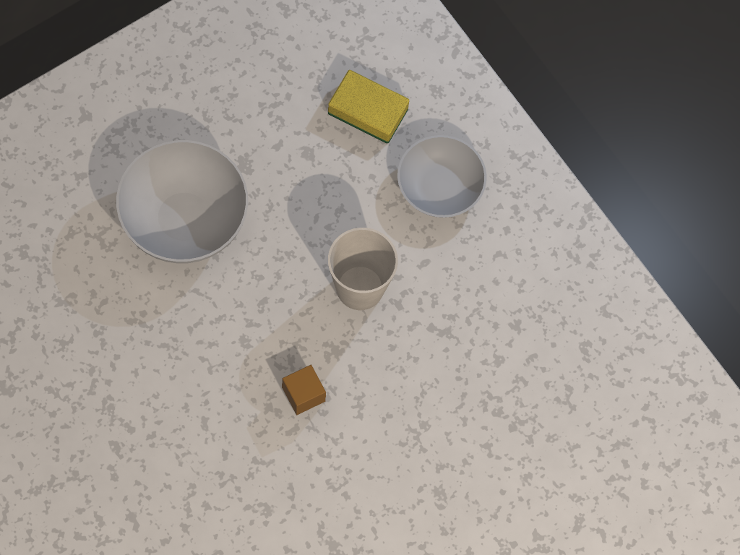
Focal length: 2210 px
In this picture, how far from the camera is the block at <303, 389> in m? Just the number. 2.70
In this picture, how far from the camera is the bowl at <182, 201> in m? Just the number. 2.82
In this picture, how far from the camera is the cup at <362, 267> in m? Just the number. 2.80
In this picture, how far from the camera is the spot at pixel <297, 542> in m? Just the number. 2.68
